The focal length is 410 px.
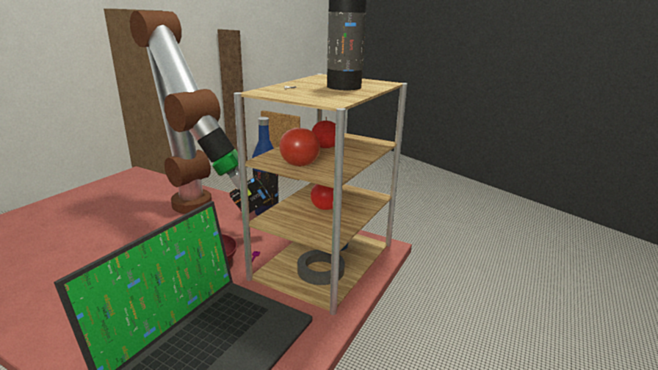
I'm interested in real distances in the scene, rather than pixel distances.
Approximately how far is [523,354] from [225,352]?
69.95 inches

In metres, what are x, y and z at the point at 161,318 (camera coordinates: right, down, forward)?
(-0.318, 0.253, 0.776)

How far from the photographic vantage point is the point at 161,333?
777 mm

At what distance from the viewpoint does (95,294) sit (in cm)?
66.2

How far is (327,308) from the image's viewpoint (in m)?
0.877

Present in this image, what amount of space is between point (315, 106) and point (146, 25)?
653mm

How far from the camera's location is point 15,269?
38.74 inches

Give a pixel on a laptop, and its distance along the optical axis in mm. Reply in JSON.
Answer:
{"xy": [175, 305], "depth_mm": 802}

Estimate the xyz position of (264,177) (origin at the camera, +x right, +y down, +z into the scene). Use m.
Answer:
(-0.191, -0.023, 1.202)

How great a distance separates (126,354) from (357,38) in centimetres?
72.6

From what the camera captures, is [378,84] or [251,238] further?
[251,238]

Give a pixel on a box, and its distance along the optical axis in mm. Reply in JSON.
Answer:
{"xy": [255, 197], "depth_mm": 1090}

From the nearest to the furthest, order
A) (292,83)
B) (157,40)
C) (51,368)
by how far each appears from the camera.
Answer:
(51,368), (292,83), (157,40)

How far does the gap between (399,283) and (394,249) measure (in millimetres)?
1475

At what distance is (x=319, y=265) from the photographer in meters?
1.021

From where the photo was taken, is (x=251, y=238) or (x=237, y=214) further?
(x=237, y=214)

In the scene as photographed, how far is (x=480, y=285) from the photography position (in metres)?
2.499

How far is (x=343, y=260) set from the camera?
999mm

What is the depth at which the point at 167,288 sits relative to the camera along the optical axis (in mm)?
783
